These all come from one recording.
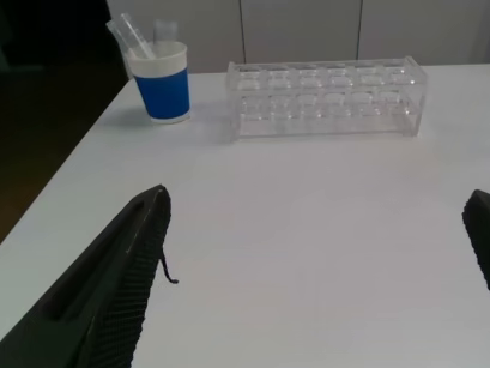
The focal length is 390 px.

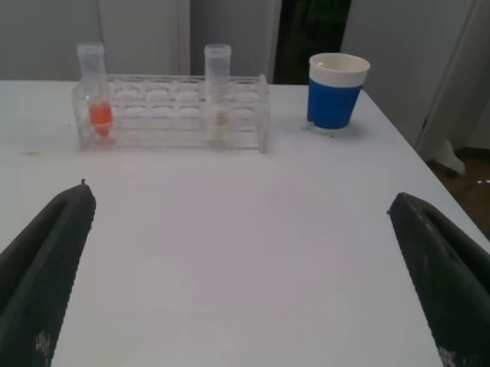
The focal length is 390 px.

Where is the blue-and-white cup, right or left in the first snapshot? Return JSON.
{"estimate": "left"}

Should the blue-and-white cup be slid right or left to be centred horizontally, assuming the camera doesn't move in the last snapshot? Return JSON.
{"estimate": "left"}

